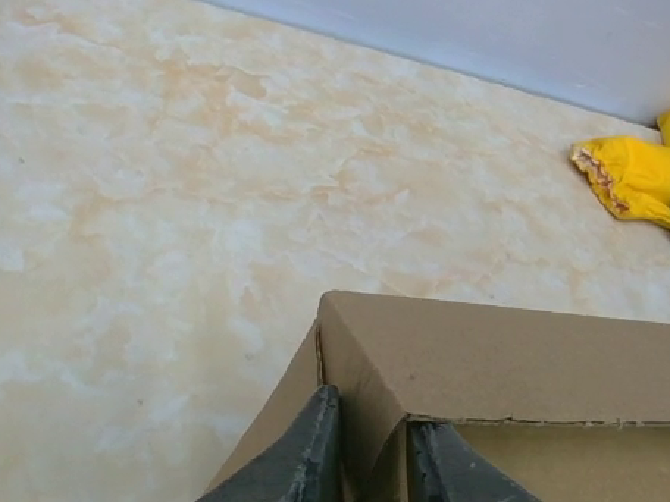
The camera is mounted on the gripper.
Question: What's the distance to the box seen at (658, 413) from the camera position?
Answer: 0.158 metres.

Question: Relative to my fingertips, how far to the side is the box seen at (658, 413)?
Answer: 0.072 metres to the right.

